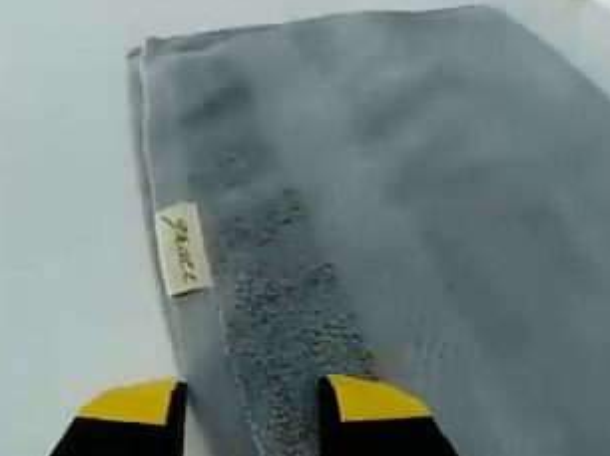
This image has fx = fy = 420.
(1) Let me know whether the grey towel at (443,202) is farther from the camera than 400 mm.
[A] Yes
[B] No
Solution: B
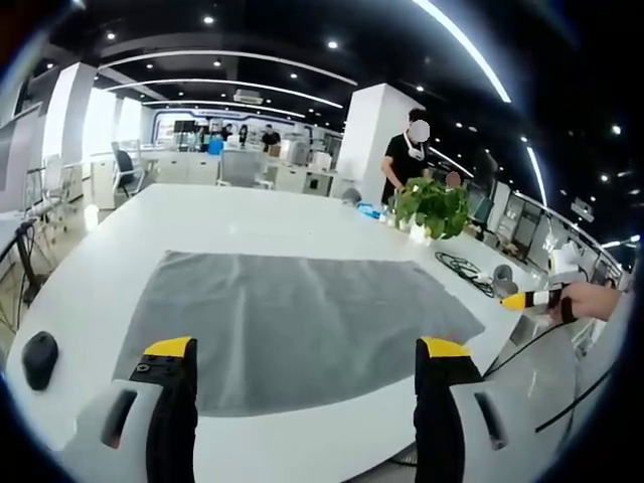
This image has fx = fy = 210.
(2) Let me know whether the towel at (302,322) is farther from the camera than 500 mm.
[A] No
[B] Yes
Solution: A
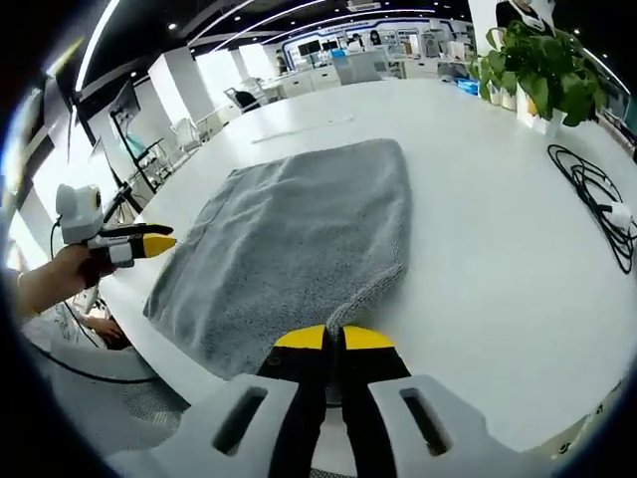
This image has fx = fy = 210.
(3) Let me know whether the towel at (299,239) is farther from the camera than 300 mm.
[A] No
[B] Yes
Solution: A
